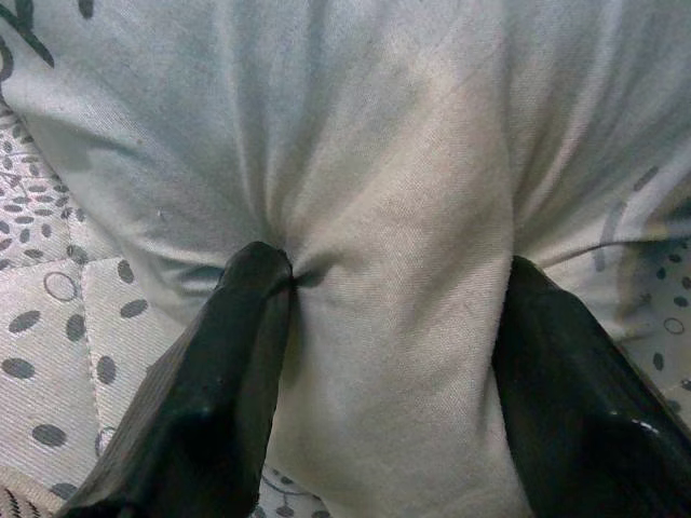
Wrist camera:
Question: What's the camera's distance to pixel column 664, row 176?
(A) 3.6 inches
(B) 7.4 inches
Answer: (A)

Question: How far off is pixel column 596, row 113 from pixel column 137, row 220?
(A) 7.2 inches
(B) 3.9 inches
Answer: (B)

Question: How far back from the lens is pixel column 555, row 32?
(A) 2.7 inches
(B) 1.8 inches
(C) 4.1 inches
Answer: (A)

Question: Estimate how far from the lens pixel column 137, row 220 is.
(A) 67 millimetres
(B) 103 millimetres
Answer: (B)

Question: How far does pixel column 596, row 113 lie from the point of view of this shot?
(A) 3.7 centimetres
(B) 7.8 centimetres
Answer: (B)

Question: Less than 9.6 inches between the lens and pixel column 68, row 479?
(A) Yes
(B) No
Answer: (A)

